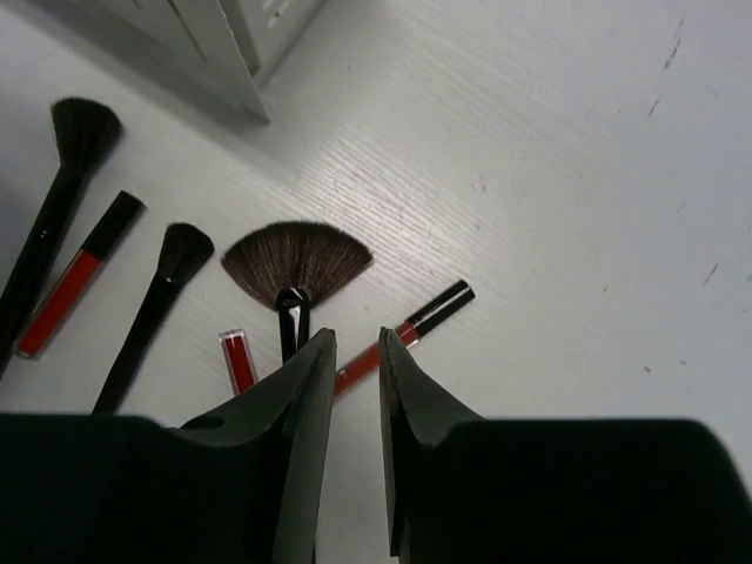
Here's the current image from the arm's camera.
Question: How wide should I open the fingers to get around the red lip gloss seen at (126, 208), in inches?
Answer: 0.6 inches

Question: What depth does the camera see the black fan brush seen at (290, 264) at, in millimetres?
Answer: 253 millimetres

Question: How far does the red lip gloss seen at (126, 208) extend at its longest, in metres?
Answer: 0.105 metres

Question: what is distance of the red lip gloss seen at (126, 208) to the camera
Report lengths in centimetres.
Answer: 25.0 centimetres

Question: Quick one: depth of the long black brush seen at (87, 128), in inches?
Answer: 9.9 inches

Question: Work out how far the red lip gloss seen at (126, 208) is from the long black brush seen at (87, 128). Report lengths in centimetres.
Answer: 5.0 centimetres

